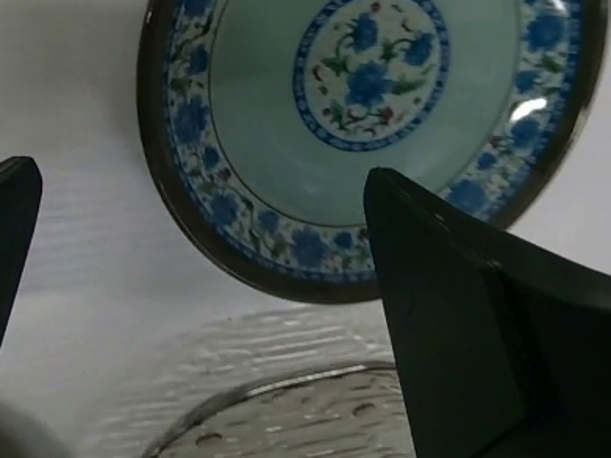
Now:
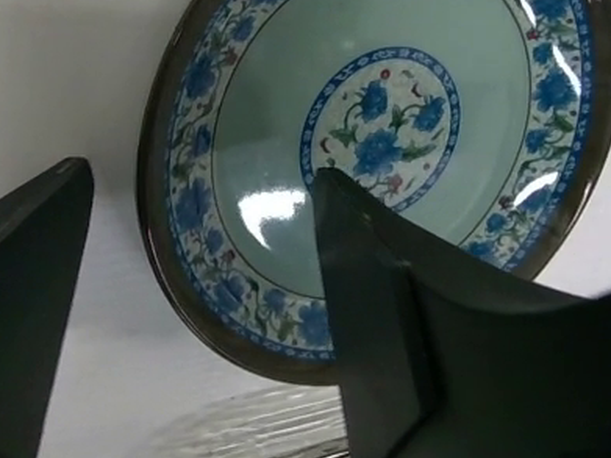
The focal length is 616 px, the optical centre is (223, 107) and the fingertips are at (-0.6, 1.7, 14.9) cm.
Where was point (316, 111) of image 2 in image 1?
[308, 39]
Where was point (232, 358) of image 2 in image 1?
[229, 270]
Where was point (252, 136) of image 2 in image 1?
[247, 61]
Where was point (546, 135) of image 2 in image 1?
[535, 76]
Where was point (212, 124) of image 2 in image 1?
[209, 45]
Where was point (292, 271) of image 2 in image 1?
[286, 194]
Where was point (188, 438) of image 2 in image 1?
[187, 355]
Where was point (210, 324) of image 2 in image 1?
[206, 234]
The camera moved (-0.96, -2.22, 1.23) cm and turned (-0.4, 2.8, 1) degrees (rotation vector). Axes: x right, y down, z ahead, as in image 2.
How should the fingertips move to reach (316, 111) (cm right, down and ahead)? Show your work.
Match in image 1: (308, 39)
Lens distortion: small
Corrected for the turn = (308, 39) rotated by (0.4, -2.8, -1) degrees = (276, 34)
Disparity in y = 34 - 111 = -77 px
Pixels from centre = 34 - 107 = -73 px
Depth = (focal length · move down - pixels from centre · move ahead) / disparity = (616 · (-2.22) - (-73) · 1.23) / (-77) = (-1367.52 - (-89.79)) / (-77) = -1277.73 / (-77) = 16.6 cm
Right of the camera = (x - centre x) · depth / focal length = (316 - 223) · 16.6 / 616 = 2.5 cm
Down from the camera = (y - centre y) · depth / focal length = (111 - 107) · 16.6 / 616 = 0.1 cm
Offset = (right, down, depth) - fingertips = (2.5, 0.1, 16.6) - (-0.6, 1.7, 14.9) = (3.1, -1.6, 1.7) cm
Between the fingers? no
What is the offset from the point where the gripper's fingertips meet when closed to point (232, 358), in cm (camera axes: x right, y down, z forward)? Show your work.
Match in image 1: (229, 270)
Lens distortion: small
Corrected for the turn = (229, 270) rotated by (0.4, -2.8, -1) degrees = (202, 266)
Disparity in y = 266 - 358 = -92 px
Pixels from centre = 266 - 107 = 159 px
Depth = (focal length · move down - pixels from centre · move ahead) / disparity = (616 · (-2.22) - 159 · 1.23) / (-92) = (-1367.52 - 195.57) / (-92) = -1563.09 / (-92) = 17.0 cm
Right of the camera = (x - centre x) · depth / focal length = (232 - 223) · 17.0 / 616 = 0.2 cm
Down from the camera = (y - centre y) · depth / focal length = (358 - 107) · 17.0 / 616 = 6.9 cm
Offset = (right, down, depth) - fingertips = (0.2, 6.9, 17.0) - (-0.6, 1.7, 14.9) = (0.8, 5.2, 2.1) cm
Between the fingers? no
